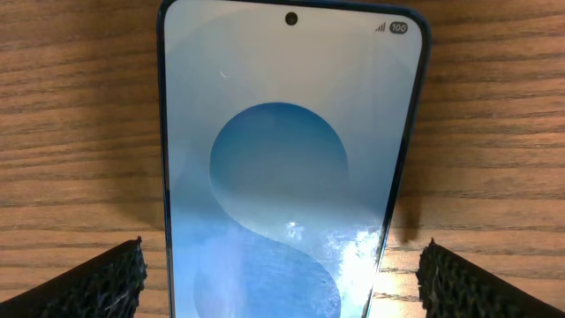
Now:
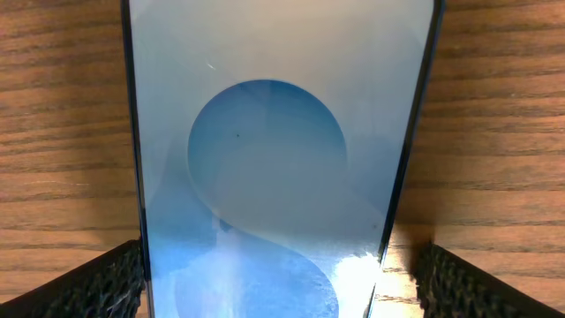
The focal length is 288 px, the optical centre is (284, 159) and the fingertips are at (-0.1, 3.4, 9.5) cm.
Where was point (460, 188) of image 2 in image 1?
[449, 196]
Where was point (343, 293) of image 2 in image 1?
[345, 290]
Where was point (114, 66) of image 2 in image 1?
[147, 88]
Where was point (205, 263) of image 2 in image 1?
[220, 262]
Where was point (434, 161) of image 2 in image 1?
[425, 172]
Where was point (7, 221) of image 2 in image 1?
[46, 222]
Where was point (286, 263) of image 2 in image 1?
[293, 262]
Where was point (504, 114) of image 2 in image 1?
[487, 131]
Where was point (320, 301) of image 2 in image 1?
[324, 297]
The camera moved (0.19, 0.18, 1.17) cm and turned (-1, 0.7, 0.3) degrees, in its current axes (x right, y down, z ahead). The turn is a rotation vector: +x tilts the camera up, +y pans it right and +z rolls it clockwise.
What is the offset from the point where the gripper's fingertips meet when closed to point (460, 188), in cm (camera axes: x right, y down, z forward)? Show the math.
Same point in image 1: (449, 196)
Lens distortion: small
With the camera's turn undone = (449, 196) rotated by (1, -0.7, -0.3) degrees = (444, 190)
Disparity in x = 444 - 460 = -16 px
Pixels from centre = 444 - 284 = 160 px
Depth = (focal length * move right - pixels from centre * move ahead) / disparity = (288 * 0.19 - 160 * 1.17) / (-16) = (54.72 - 187.2) / (-16) = -132.48 / (-16) = 8.3 cm
Right of the camera = (x - centre x) * depth / focal length = (460 - 284) * 8.3 / 288 = 5.1 cm
Down from the camera = (y - centre y) * depth / focal length = (188 - 159) * 8.3 / 288 = 0.8 cm
Offset = (right, down, depth) - fingertips = (5.1, 0.8, 8.3) - (-0.1, 3.4, 9.5) = (5.2, -2.6, -1.2) cm
Would closing now pinch that exact spot? no
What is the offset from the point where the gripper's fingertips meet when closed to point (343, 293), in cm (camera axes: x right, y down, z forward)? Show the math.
Same point in image 1: (345, 290)
Lens distortion: small
With the camera's turn undone = (345, 290) rotated by (1, -0.7, -0.3) degrees = (342, 283)
Disparity in y = 283 - 293 = -10 px
Pixels from centre = 283 - 159 = 124 px
Depth = (focal length * move down - pixels from centre * move ahead) / disparity = (288 * 0.18 - 124 * 1.17) / (-10) = (51.84 - 145.08) / (-10) = -93.24 / (-10) = 9.3 cm
Right of the camera = (x - centre x) * depth / focal length = (343 - 284) * 9.3 / 288 = 1.9 cm
Down from the camera = (y - centre y) * depth / focal length = (293 - 159) * 9.3 / 288 = 4.3 cm
Offset = (right, down, depth) - fingertips = (1.9, 4.3, 9.3) - (-0.1, 3.4, 9.5) = (2.0, 0.9, -0.2) cm
Would closing now pinch that exact spot? maybe
